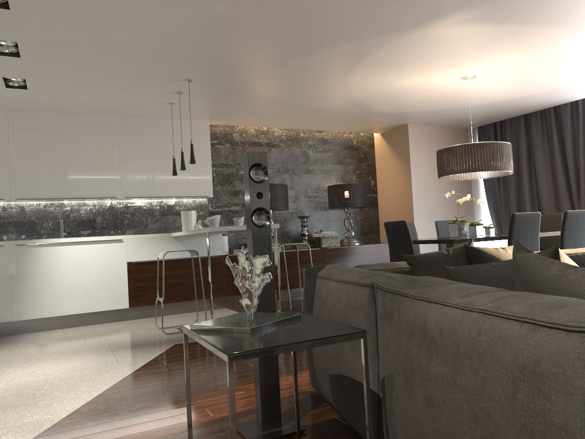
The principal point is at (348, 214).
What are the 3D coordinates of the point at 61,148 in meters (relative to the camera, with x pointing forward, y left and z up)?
(5.95, 3.38, 0.78)

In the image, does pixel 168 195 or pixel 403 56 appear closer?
pixel 403 56

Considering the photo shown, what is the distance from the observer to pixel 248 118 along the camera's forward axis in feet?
22.2

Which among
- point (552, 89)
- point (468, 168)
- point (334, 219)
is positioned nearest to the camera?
point (468, 168)

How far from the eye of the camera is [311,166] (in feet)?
26.1

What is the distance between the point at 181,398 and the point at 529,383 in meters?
2.31

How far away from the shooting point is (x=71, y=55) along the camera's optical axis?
423 cm

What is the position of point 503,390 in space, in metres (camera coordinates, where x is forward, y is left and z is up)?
(1.12, -0.35, -0.39)

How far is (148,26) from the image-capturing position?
3.75 metres

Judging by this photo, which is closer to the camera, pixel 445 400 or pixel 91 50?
pixel 445 400

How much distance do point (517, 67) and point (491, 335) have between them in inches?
184

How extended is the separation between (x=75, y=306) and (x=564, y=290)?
5.63 meters

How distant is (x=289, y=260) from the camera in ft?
22.6

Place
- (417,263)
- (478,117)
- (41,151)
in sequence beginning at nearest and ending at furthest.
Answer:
(417,263)
(41,151)
(478,117)

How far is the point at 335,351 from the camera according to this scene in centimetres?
220

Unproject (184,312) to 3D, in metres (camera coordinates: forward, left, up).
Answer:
(6.22, 2.02, -1.22)

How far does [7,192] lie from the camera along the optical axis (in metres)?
5.65

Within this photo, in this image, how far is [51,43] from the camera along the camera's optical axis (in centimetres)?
396

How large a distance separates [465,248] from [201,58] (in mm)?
2996

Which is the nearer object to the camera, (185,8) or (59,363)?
(185,8)

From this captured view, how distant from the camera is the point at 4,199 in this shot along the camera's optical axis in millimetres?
5625

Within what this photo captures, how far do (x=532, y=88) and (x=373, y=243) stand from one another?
3.18m

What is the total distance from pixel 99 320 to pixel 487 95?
5.37m
